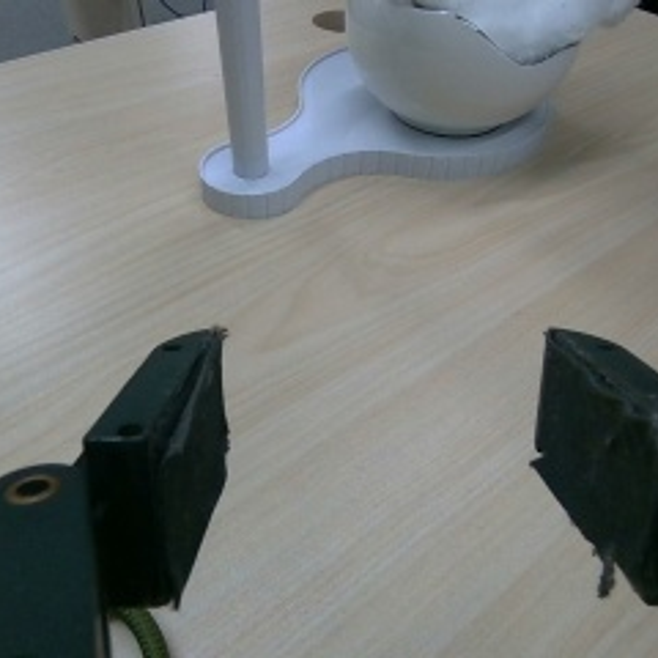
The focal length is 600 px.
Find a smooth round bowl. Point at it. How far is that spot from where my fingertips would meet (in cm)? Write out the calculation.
Where the fingertips would meet: at (385, 368), depth ≈ 11.4 cm
Smooth round bowl: at (437, 72), depth ≈ 30.8 cm
Forward = object depth - fingertip depth = 30.8 - 11.4 = 19.4 cm
Right of the fingertips ≈ 4.4 cm
Down from the fingertips ≈ -14.1 cm
Distance = √(forward² + right² + down²) = √(19.4² + 4.4² + (-14.1)²) = 24.4 cm
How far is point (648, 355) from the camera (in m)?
0.26
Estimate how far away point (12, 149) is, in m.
0.36
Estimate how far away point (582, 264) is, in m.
0.30
